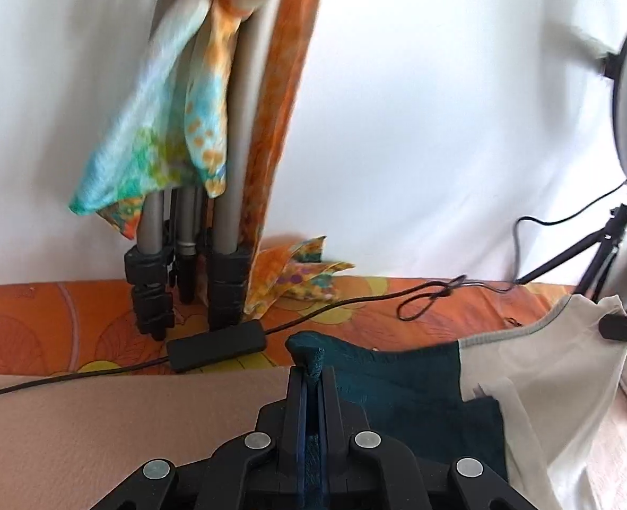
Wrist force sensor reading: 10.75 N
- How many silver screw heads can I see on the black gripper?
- There are four silver screw heads on the gripper.
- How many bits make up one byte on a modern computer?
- Eight bits
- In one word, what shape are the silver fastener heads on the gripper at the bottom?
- Round
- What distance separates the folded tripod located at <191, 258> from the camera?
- 18.6 cm
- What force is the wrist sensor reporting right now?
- The wrist sensor is reporting a force of 10.75 N.
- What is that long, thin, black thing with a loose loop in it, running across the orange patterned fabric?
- It is an electrical cable.
